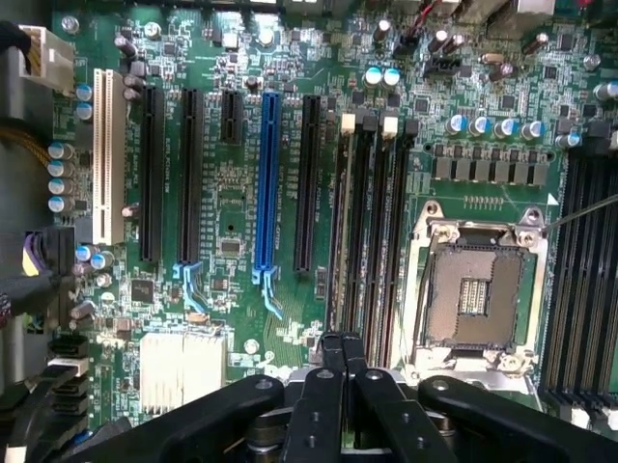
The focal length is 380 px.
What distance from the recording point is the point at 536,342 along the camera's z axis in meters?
0.211

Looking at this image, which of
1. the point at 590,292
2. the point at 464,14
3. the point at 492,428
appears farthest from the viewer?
the point at 590,292

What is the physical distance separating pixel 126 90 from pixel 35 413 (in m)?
0.161

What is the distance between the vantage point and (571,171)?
200mm

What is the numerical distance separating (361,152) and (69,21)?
162 millimetres

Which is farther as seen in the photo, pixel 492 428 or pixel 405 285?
pixel 405 285

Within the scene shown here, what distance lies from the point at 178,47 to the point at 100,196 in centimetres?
8.5

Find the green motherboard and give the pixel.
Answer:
[233,193]

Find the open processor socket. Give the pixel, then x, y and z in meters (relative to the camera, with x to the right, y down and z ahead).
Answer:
(473, 289), at (0.090, 0.030, 0.207)

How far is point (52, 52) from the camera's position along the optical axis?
17.3 centimetres

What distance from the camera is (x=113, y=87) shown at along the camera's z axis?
0.181m

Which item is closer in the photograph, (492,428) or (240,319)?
(492,428)

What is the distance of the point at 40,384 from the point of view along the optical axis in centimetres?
18.9

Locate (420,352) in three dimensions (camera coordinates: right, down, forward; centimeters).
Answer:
(6.2, 6.4, 20.8)

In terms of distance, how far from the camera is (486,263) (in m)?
0.205

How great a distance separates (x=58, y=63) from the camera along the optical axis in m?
0.178

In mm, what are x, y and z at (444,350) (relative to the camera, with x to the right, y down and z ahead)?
(75, 64, 209)

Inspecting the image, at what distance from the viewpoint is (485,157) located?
0.200m

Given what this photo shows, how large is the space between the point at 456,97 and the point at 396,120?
43 millimetres
